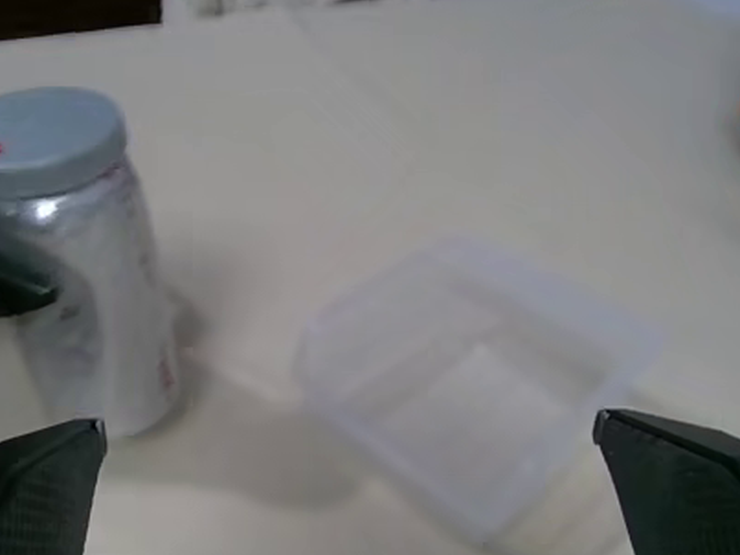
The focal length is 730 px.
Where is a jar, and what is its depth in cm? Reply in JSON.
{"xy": [89, 283], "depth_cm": 23.3}
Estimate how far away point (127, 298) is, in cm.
24.6
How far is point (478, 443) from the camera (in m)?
0.290
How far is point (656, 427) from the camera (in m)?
0.089
